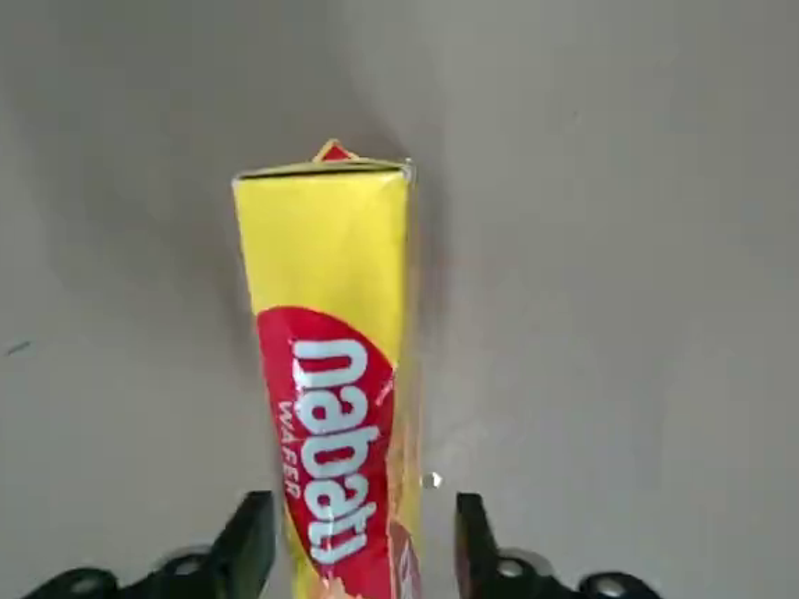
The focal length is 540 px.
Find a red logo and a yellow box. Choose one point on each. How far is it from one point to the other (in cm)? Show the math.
Red logo: pixel (329, 376), depth ~ 11.6 cm
Yellow box: pixel (323, 223), depth ~ 10.7 cm
Gap across the image ~ 3.1 cm
Depth gap = 11.6 - 10.7 = 0.9 cm
Distance = sqrt(gap across the image**2 + depth gap**2) = sqrt(3.1**2 + 0.9**2) = 3.2 cm
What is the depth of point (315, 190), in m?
0.105
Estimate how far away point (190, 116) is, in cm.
18.7
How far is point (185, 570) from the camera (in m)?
0.104
